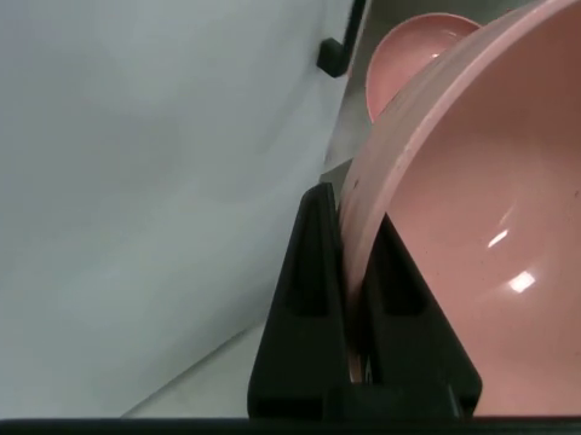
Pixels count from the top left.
<question>Is the spot at pixel (471, 61) or the spot at pixel (16, 382) the nearer one? Reply in plain English.</question>
<answer>Going with the spot at pixel (471, 61).</answer>
<question>Does the camera see the spot at pixel (59, 154) at a greater distance than the spot at pixel (22, 297)? True or false?</question>
<answer>false</answer>
<question>Nearer to camera: the spot at pixel (22, 264), or the spot at pixel (574, 96)? Reply in plain English.</question>
<answer>Looks like the spot at pixel (574, 96).</answer>
<question>is the spot at pixel (213, 164) further away than 200 mm from cam
True or false?</question>
<answer>true</answer>
<question>dist the spot at pixel (59, 154) to the spot at pixel (574, 96)? Reply in plain English.</question>
<answer>It comes to 234 mm.</answer>
